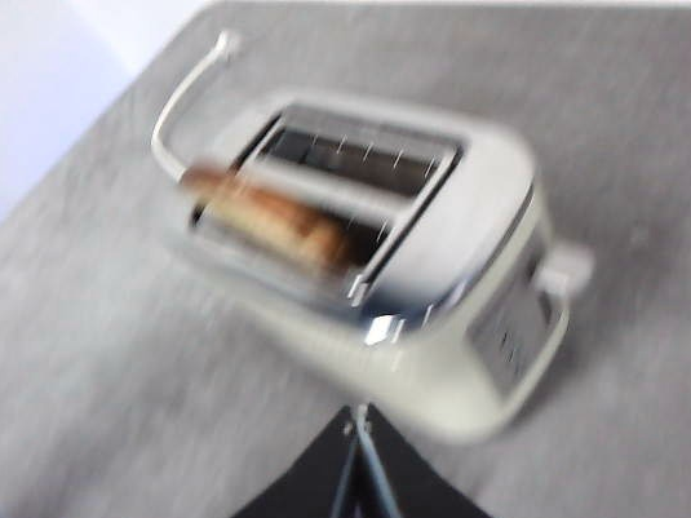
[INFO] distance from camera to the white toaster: 11 inches.
